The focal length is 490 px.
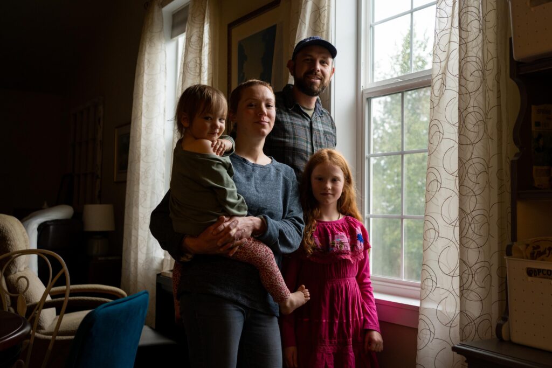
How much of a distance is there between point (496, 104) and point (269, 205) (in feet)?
2.80

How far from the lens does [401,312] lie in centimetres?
206

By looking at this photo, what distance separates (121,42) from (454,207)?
466cm

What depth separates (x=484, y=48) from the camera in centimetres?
171

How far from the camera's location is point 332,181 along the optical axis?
1892mm

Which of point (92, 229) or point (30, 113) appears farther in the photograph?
point (30, 113)

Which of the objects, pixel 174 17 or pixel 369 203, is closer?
pixel 369 203

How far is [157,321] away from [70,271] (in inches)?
72.8

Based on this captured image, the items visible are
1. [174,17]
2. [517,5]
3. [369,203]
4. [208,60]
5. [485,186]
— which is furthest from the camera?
[174,17]

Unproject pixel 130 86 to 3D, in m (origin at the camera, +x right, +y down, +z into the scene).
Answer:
(-1.51, -1.01, 5.11)

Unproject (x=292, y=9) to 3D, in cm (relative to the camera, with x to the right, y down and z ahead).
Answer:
(9, -93, 263)

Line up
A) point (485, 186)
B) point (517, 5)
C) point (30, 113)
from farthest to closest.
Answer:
1. point (30, 113)
2. point (485, 186)
3. point (517, 5)

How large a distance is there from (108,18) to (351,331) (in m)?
5.24

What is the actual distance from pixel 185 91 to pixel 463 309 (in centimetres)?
118

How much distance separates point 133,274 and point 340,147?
8.11 feet

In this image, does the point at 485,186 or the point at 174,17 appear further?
the point at 174,17

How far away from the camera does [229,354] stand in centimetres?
147

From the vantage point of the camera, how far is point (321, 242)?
1854 mm

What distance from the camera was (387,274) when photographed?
7.96ft

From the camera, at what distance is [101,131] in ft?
18.9

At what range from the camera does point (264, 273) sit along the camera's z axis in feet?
5.16

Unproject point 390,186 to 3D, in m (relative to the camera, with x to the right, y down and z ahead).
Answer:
(0.57, 0.01, 2.45)

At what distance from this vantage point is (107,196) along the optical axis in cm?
554
